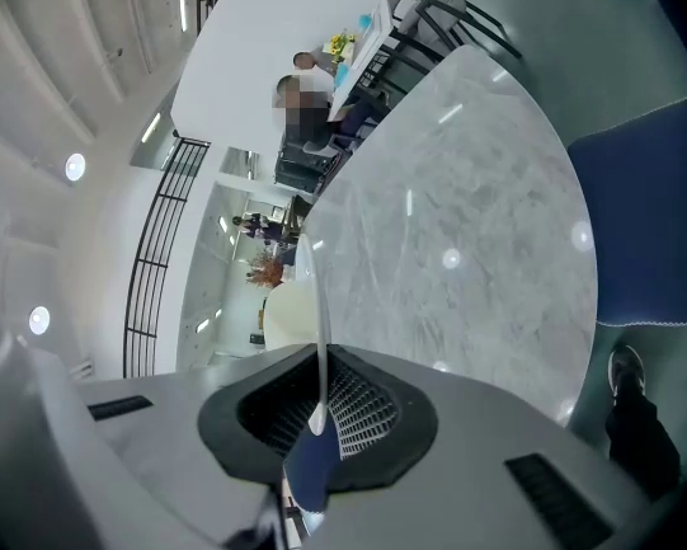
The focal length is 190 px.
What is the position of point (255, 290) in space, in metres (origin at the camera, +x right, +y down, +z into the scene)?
(-3.133, 0.598, 6.507)

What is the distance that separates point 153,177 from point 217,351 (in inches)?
228.59

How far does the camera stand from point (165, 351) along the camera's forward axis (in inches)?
115.87

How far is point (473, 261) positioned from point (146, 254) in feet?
16.54

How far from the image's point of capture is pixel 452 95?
8.18 inches

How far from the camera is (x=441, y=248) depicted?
0.23 metres

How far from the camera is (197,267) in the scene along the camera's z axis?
3590mm

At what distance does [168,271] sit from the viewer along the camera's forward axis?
300.5 centimetres

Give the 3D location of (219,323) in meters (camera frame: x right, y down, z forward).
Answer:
(-4.292, 1.794, 5.901)

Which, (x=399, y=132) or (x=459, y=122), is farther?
(x=399, y=132)

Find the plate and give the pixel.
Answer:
(321, 339)

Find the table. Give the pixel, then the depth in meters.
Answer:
(474,250), 0.193 meters

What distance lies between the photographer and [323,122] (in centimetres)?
122.7

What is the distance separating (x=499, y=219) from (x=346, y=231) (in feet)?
1.27

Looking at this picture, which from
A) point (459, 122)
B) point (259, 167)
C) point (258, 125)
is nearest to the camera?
point (459, 122)

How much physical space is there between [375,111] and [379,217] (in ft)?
4.38

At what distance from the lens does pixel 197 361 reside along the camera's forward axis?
433.8 centimetres

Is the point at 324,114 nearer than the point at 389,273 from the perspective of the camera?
No

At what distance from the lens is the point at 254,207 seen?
6042 millimetres
